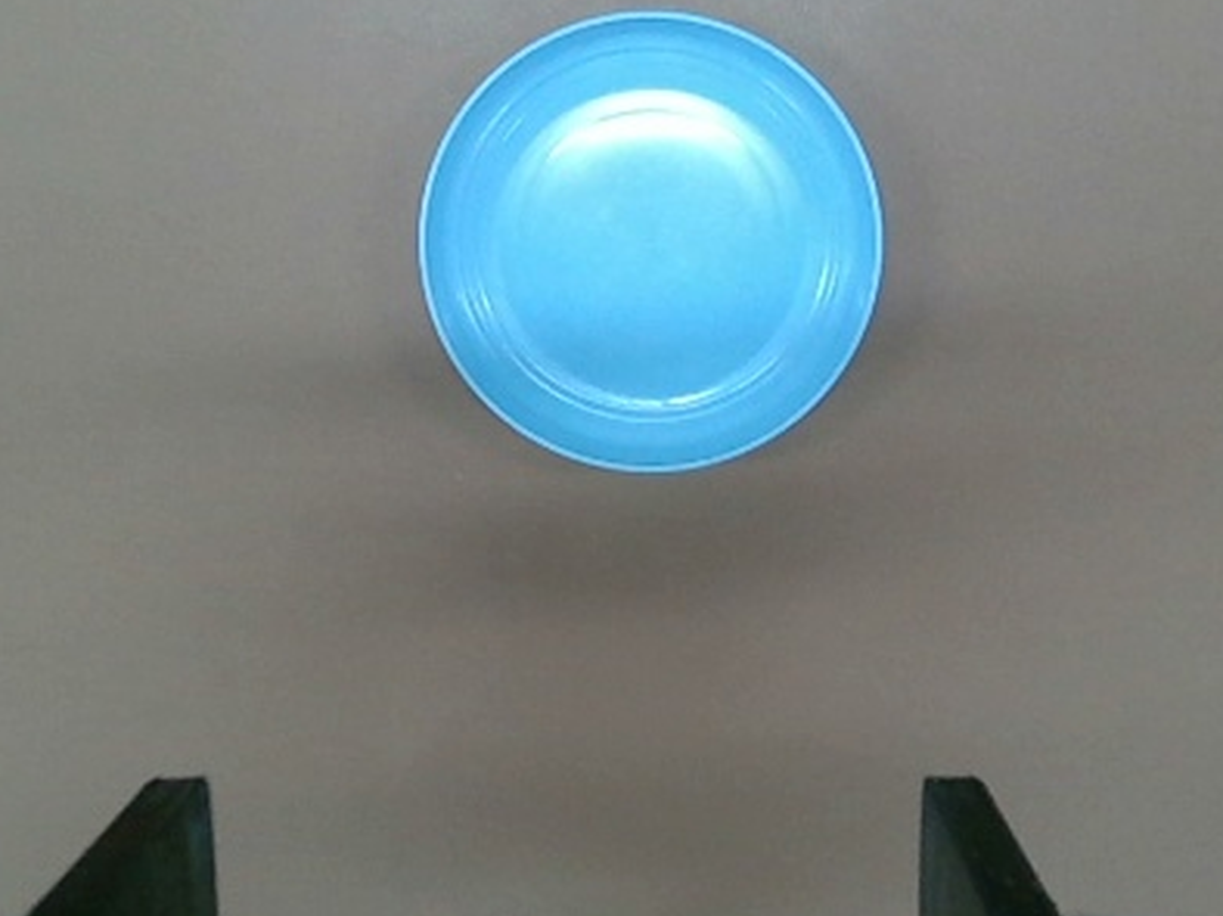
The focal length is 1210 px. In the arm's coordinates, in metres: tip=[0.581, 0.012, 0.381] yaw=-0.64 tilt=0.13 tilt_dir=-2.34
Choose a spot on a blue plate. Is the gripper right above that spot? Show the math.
Blue plate: pixel (656, 243)
Going straight down, the gripper lands at: (637, 300)
Gap right in the picture ≈ 0.009 m
Gap up in the picture ≈ 0.025 m
Picture right, in the arm's axes = (cos(yaw), sin(yaw)) = (cos(-0.64), sin(-0.64)) = (0.802, -0.597)
Picture up, in the arm's axes = (-sin(yaw), cos(yaw)) = (0.597, 0.802)
Move = gap right × picture right + gap up × picture up = 0.009 × (0.802, -0.597) + 0.025 × (0.597, 0.802) = (0.022, 0.015) m
New position = tip + move = (0.581, 0.012) + (0.022, 0.015) = (0.603, 0.027) m
Length of the move = √(0.022² + 0.015²) = 0.027 m
Lined up (within 0.02 m)? 0.027 ≥ 0.02, so no
